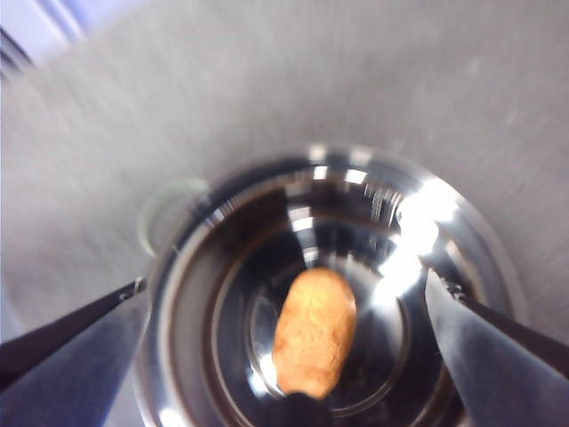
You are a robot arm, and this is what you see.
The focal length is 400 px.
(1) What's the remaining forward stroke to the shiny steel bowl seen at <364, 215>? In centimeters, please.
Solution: Approximately 18.6 cm.
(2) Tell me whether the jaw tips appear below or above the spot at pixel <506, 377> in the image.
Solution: The jaw tips appear above the spot at pixel <506, 377> in the image.
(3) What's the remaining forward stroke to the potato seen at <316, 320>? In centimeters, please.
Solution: Approximately 11.4 cm.
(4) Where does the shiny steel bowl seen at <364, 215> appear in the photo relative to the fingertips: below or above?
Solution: The shiny steel bowl seen at <364, 215> appears above the fingertips in the photo.
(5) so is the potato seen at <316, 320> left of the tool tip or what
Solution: No.
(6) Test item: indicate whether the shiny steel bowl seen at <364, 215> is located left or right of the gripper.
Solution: My answer: right.
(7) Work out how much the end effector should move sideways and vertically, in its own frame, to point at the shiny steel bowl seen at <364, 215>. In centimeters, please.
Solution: Go 6.0 cm right and 4.8 cm down.
